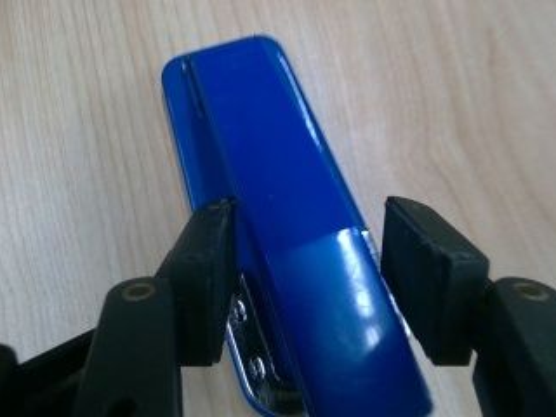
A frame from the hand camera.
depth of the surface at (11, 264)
133 millimeters
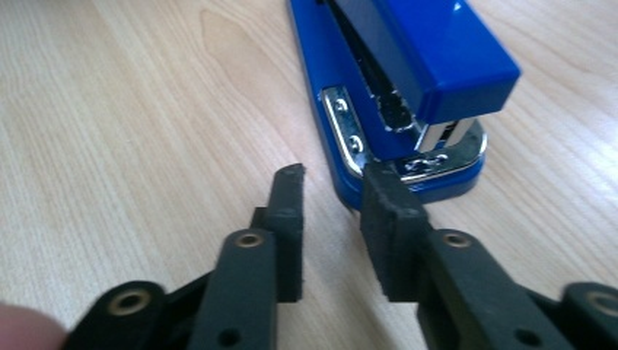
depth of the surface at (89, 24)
172 millimeters
